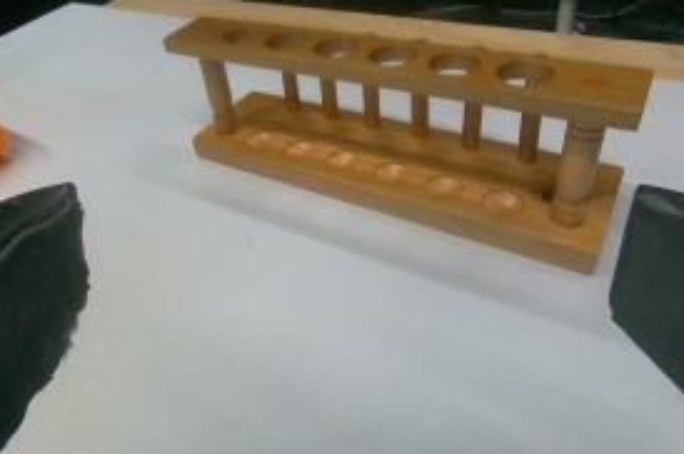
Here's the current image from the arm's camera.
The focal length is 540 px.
> Would you say the wooden rack located at (515,195) is wider than 6 centimetres? True or false?
true
> For horizontal centring in the photo, must the wooden rack located at (515,195) travel left or right?
left
